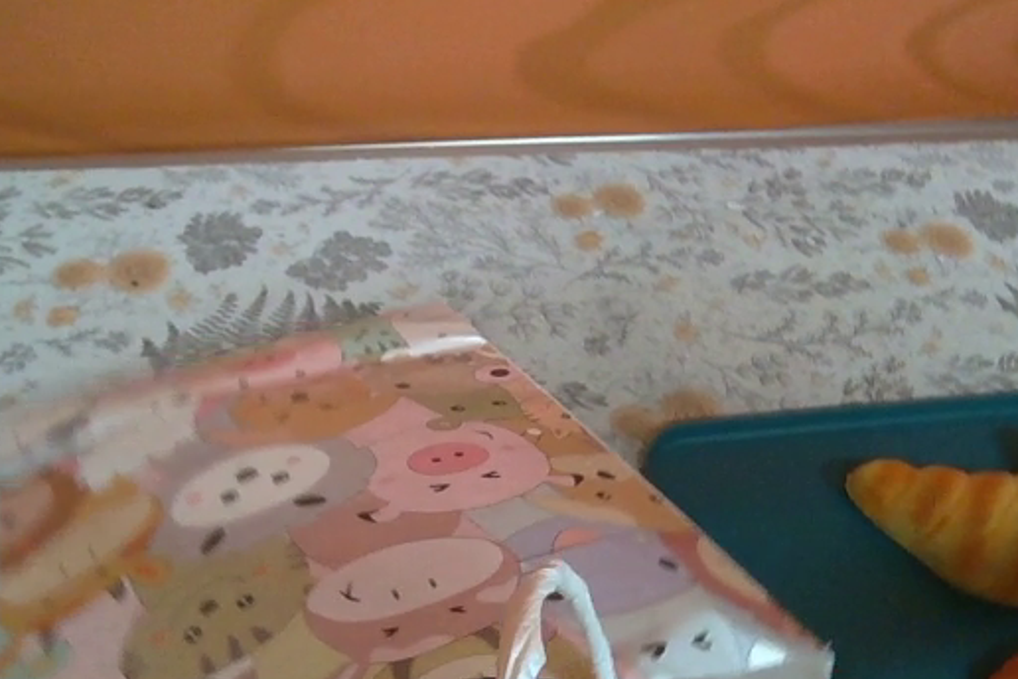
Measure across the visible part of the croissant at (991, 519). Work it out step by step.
Actual size: about 6.8 cm
Edge pixels: (976, 594), (1002, 472)
Size in the image = sqrt((1002 - 976)^2 + (594 - 472)^2) = 125 px
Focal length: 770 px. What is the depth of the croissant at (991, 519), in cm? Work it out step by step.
Depth = focal length * actual size / size in the image = 770 * 6.8 / 125 = 41.9 cm
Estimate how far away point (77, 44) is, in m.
0.544
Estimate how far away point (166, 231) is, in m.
0.549
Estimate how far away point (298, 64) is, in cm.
58.1
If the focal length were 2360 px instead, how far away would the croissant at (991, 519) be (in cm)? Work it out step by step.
Depth = focal length * actual size / size in the image = 2360 * 6.8 / 125 = 128.4 cm
